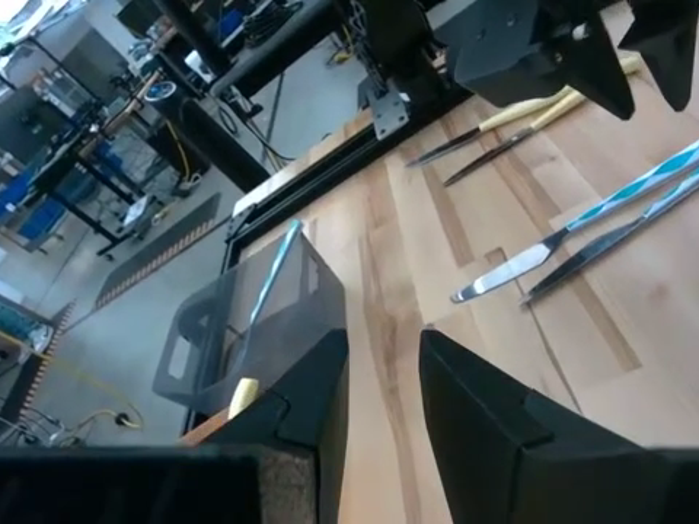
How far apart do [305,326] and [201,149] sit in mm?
1821

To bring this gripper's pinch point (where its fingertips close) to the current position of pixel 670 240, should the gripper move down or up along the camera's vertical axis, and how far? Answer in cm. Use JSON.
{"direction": "up", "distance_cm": 3.5}

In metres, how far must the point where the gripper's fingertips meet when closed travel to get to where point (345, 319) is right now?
0.383

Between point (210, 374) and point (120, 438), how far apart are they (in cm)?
248.4

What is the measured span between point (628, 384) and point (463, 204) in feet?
0.830

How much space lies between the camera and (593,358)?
309mm

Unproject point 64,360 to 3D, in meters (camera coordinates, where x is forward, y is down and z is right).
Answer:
(3.990, 0.848, -2.455)

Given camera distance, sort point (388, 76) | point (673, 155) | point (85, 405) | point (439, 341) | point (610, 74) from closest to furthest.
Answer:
point (439, 341) → point (610, 74) → point (673, 155) → point (388, 76) → point (85, 405)

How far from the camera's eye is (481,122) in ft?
1.881

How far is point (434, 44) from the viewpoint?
0.604 m

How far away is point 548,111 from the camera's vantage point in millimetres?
494

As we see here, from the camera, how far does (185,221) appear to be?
14.374ft

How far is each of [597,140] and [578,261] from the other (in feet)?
0.464

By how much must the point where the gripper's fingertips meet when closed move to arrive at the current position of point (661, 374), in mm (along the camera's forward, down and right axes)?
(168, 46, 176)

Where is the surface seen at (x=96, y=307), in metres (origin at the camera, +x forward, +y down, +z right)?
(4.377, 0.433, -2.379)

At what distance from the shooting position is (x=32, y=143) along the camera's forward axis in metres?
4.541

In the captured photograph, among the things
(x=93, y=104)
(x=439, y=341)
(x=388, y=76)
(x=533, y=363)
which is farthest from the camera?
(x=93, y=104)

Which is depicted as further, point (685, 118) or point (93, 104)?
point (93, 104)

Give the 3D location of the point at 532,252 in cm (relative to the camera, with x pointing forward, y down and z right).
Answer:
(39.7, -0.8, 15.3)

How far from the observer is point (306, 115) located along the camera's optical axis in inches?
150.77

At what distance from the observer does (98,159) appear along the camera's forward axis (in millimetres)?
5263

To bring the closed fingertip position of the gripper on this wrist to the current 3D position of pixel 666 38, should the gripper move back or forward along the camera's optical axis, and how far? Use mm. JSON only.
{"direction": "forward", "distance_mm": 121}

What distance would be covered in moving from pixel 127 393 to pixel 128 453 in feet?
10.654

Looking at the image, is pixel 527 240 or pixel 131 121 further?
pixel 131 121

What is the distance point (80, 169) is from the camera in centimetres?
526.8

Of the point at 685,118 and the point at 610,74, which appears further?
the point at 685,118

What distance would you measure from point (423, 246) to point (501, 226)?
0.084 m
